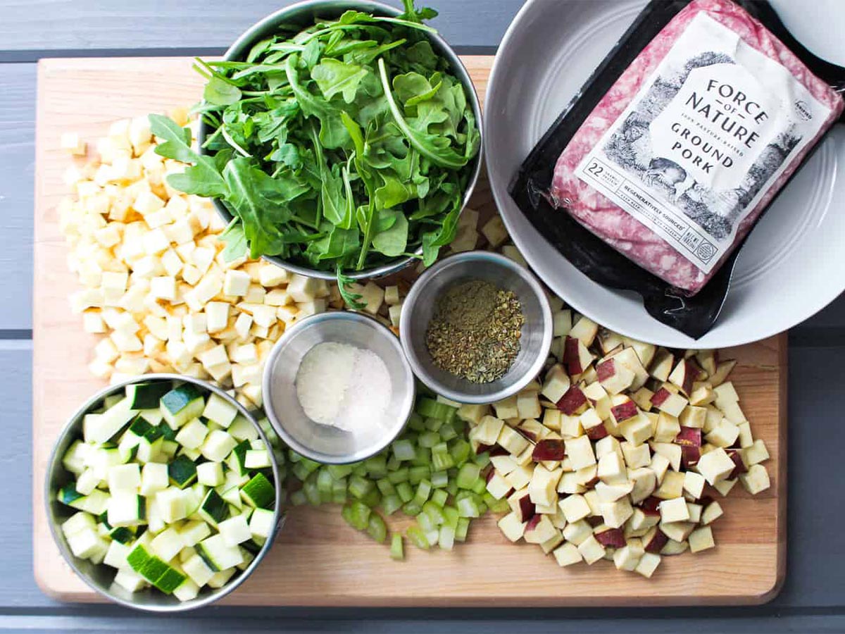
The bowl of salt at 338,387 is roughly 3.5 in across.
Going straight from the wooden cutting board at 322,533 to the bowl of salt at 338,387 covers 3.6 in.
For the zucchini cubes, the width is 5.0 in.
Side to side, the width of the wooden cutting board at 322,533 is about 19.3 in.
